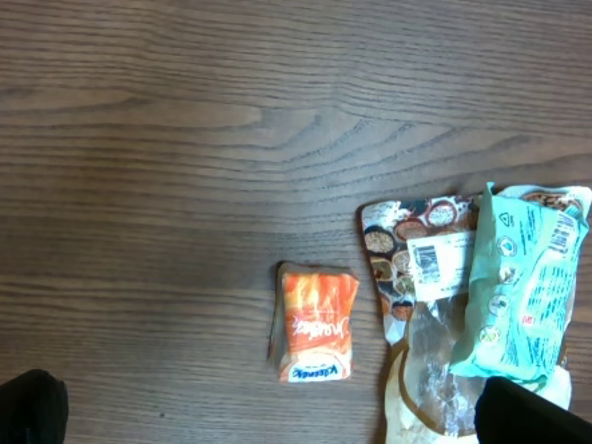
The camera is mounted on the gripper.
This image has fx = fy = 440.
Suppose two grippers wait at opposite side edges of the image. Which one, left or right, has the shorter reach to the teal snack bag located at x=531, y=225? Right
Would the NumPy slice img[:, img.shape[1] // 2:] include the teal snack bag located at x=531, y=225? Yes
